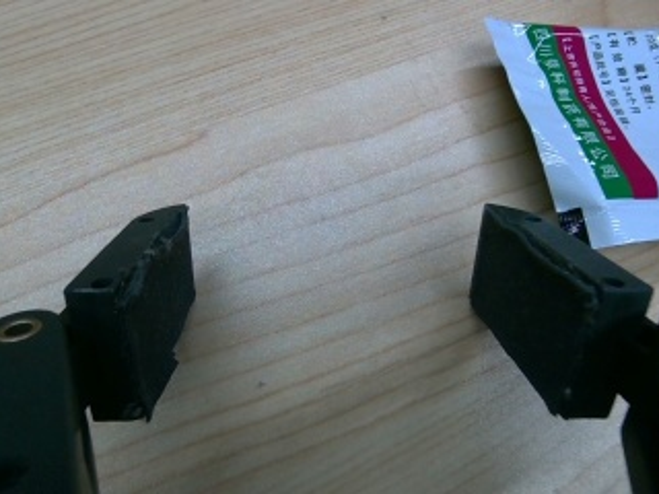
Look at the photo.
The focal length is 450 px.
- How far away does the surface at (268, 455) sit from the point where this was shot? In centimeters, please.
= 9.4
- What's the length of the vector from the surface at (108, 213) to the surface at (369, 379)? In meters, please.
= 0.076
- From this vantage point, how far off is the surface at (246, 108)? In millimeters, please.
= 124
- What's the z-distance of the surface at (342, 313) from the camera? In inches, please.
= 4.1
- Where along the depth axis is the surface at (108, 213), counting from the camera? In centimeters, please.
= 11.0
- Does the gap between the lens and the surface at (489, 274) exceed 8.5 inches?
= No.
